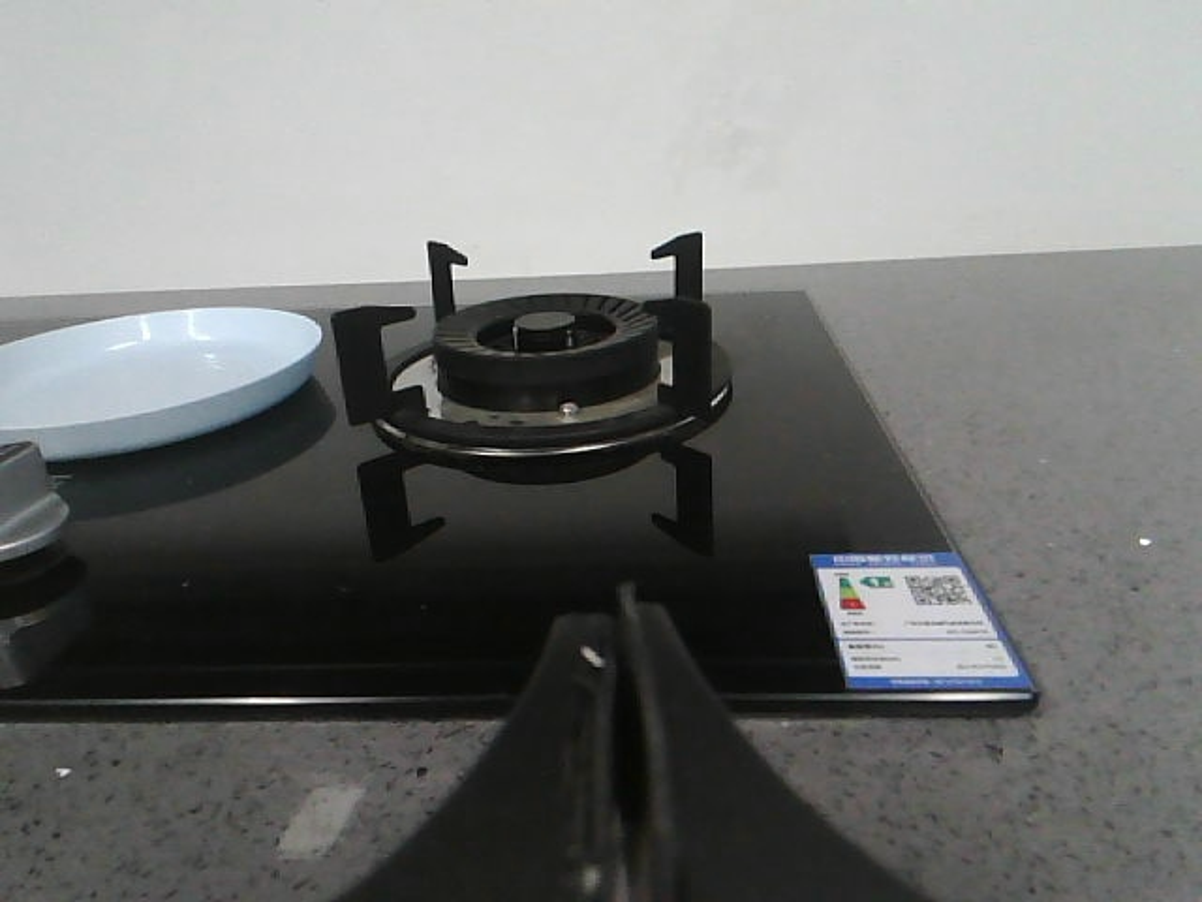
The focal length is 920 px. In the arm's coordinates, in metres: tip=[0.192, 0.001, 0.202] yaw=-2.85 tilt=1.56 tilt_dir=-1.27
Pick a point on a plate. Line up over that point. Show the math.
Plate: at (126, 384)
Going straight down, the gripper lands: below the image
Offset right in the image ≈ -0.256 m
Offset up in the image ≈ 0.358 m
Image right, in the arm's axes = (cos(yaw), sin(yaw)) = (cos(-2.85), sin(-2.85)) = (-0.958, -0.287)
Image up, in the arm's axes = (-sin(yaw), cos(yaw)) = (0.287, -0.958)
Move = offset right × image right + offset up × image up = -0.256 × (-0.958, -0.287) + 0.358 × (0.287, -0.958) = (0.348, -0.269) m
New position = tip + move = (0.192, 0.001) + (0.348, -0.269) = (0.540, -0.268) m
Distance to move = √(0.348² + (-0.269)²) = 0.440 m
Lined up already (within 0.02 m)? 0.440 ≥ 0.02, so no
